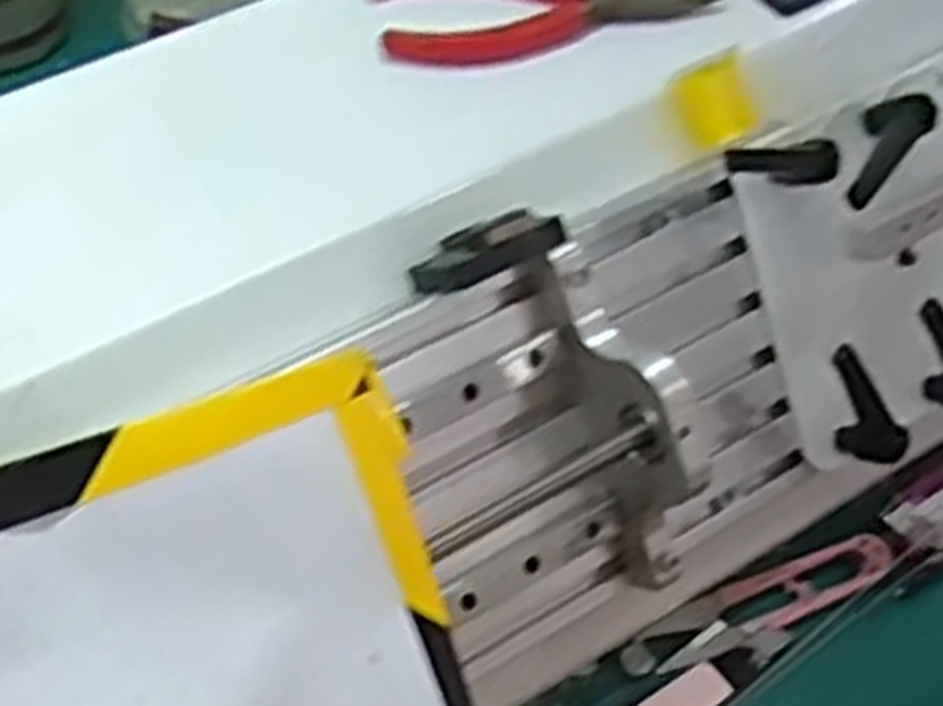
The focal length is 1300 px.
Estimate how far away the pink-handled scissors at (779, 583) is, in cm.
48.2
